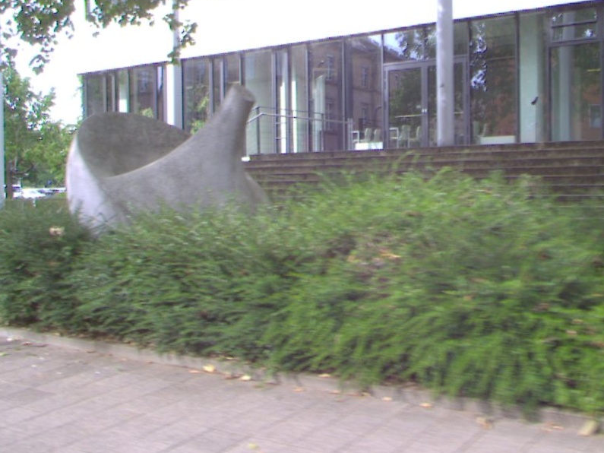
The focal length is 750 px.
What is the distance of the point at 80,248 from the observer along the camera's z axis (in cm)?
694

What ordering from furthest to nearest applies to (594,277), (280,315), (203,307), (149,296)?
(149,296)
(203,307)
(280,315)
(594,277)

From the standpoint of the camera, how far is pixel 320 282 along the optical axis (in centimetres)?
535

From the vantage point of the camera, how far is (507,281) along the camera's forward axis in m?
4.59

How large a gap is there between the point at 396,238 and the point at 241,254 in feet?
3.93

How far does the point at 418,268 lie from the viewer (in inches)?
192

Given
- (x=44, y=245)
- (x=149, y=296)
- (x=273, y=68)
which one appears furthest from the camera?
(x=273, y=68)

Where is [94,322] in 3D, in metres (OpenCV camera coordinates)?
(-1.86, 0.83, 6.95)

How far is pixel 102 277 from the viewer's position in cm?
632

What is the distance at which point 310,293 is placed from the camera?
520 centimetres

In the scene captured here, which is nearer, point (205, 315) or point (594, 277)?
point (594, 277)

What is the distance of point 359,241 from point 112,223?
9.80 ft

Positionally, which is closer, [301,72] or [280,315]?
[280,315]

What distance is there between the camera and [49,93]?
4911 centimetres

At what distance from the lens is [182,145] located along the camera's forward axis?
937 centimetres

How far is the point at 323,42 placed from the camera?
2095cm

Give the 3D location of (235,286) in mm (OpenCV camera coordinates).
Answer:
(-482, 431, 5634)

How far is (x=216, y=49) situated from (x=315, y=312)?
18.9m

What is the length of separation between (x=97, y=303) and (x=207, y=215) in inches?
48.0

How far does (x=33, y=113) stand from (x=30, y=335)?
1676 inches

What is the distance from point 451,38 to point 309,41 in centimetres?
739

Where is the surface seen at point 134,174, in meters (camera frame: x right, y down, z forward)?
(-1.69, -0.51, 7.70)

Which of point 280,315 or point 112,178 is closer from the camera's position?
point 280,315
